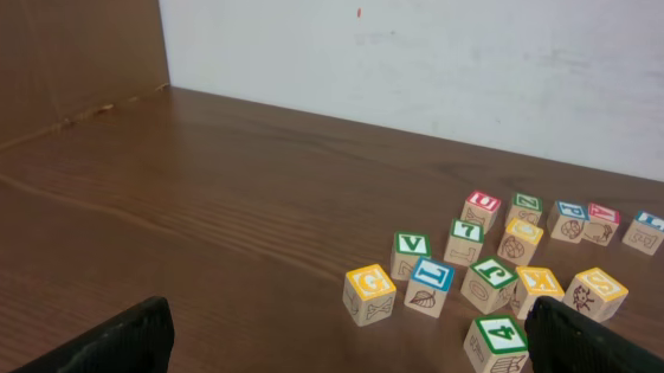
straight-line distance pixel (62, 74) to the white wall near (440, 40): 53 centimetres.
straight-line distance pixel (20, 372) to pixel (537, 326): 10 centimetres.
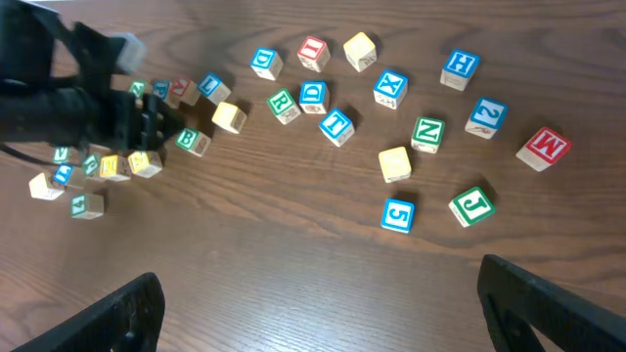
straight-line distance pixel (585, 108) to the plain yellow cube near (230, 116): 42 centimetres.
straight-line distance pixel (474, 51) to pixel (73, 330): 45 centimetres.
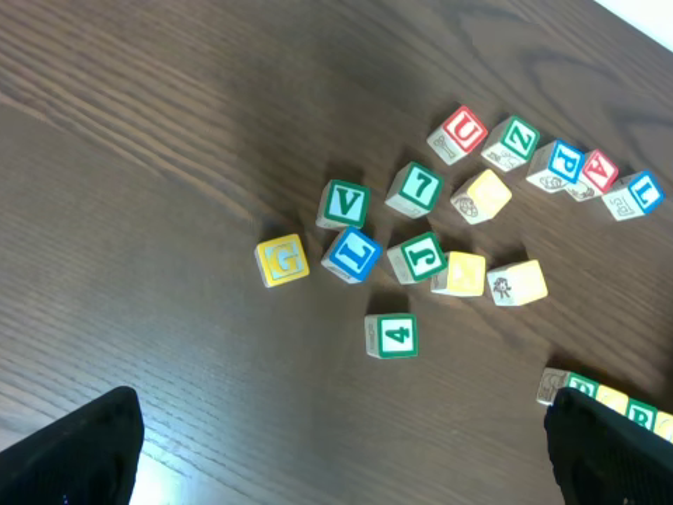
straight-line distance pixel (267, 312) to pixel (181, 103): 17 centimetres.
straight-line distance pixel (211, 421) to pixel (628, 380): 36 centimetres.
